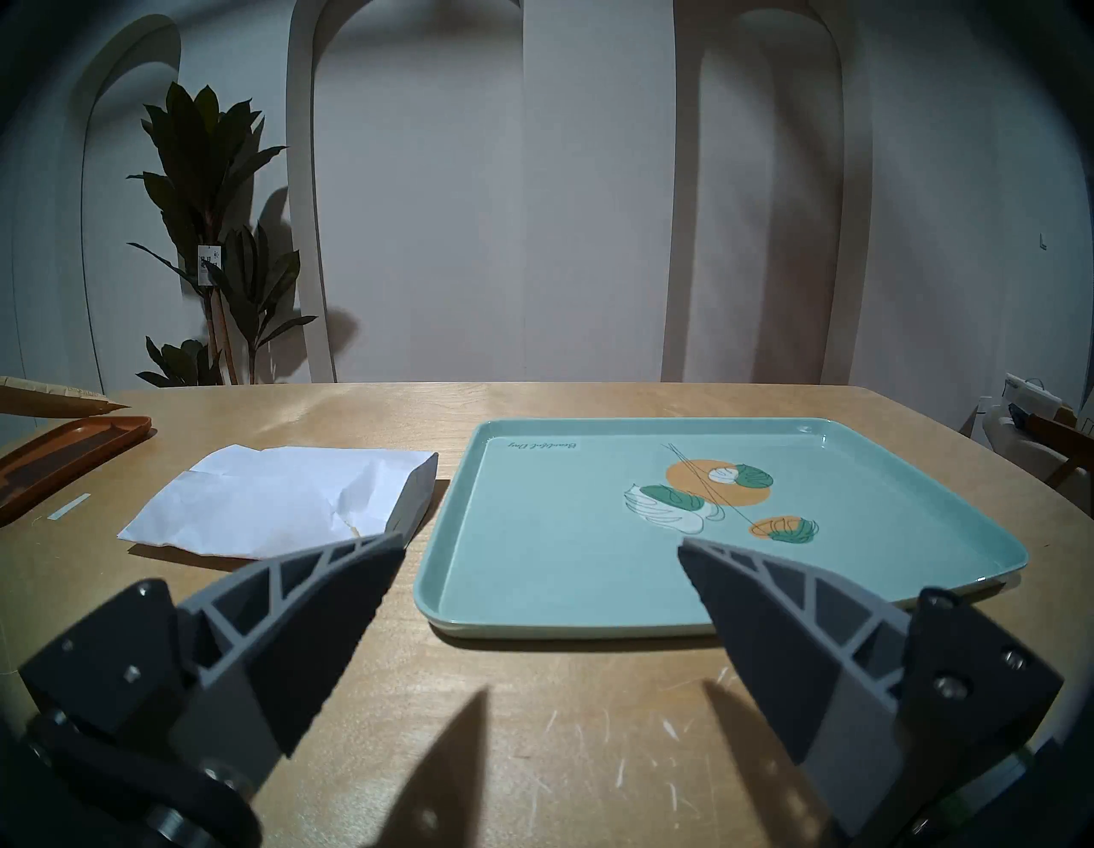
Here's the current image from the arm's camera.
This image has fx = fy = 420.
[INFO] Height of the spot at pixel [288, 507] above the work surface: 30 mm
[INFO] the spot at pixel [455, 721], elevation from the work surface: 0 mm
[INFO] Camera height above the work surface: 144 mm
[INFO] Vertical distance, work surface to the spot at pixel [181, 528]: 18 mm
